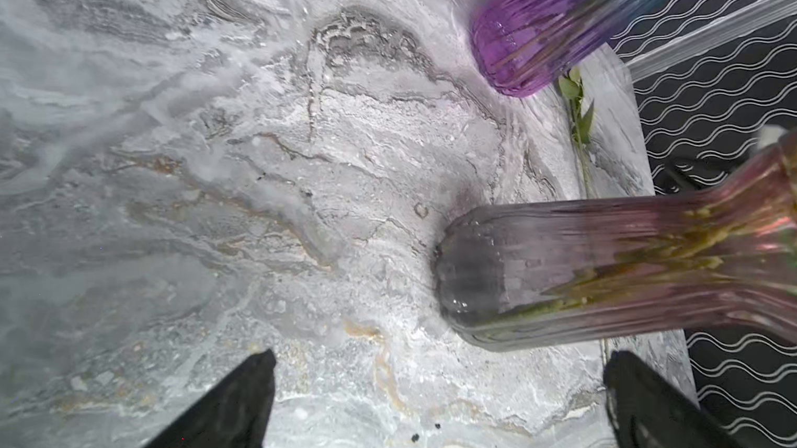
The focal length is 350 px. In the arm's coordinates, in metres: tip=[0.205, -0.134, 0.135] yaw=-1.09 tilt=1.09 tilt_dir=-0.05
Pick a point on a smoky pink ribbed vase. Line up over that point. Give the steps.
Smoky pink ribbed vase: at (742, 251)
Spot straight below the gripper: (273, 355)
Error right in the picture ≈ 0.116 m
Error up in the picture ≈ 0.038 m
Picture right, in the arm's axes = (cos(yaw), sin(yaw)) = (cos(-1.09), sin(-1.09)) = (0.462, -0.887)
Picture up, in the arm's axes = (-sin(yaw), cos(yaw)) = (0.887, 0.462)
Move = error right * picture right + error up * picture up = 0.116 * (0.462, -0.887) + 0.038 * (0.887, 0.462) = (0.087, -0.085) m
Goal = tip + move = (0.205, -0.134) + (0.087, -0.085) = (0.292, -0.219) m
Distance to move = sqrt(0.087^2 + (-0.085)^2) = 0.122 m
Lined up already (within 0.02 m)? 0.122 >= 0.02, so no
